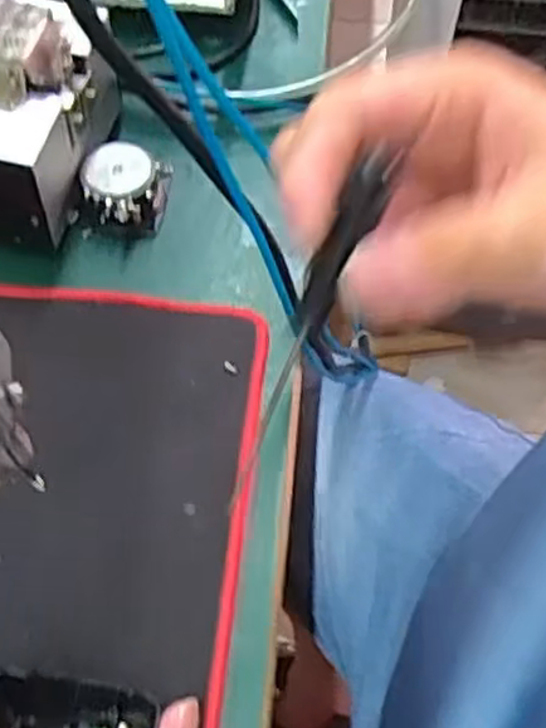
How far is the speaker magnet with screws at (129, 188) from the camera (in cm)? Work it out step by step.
Endpoints: (124, 141), (124, 236)
Physical size ≈ 5.6 cm
Size in pixels = 236 - 141 = 95 px
Focal length ≈ 860 px
Depth = focal length * physical size / size in pixels = 860 * 5.6 / 95 = 50.7 cm
